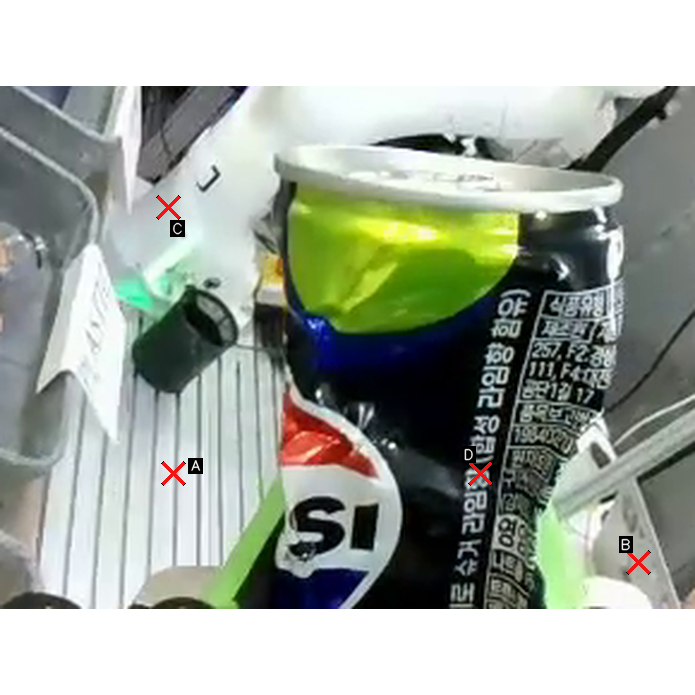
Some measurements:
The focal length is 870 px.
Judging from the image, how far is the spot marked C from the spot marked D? 37.5 inches
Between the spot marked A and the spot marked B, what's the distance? 26.3 inches
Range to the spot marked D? 4.4 inches
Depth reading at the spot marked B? 45.8 inches
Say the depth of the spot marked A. 36.6 inches
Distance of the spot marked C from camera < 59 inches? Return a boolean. true
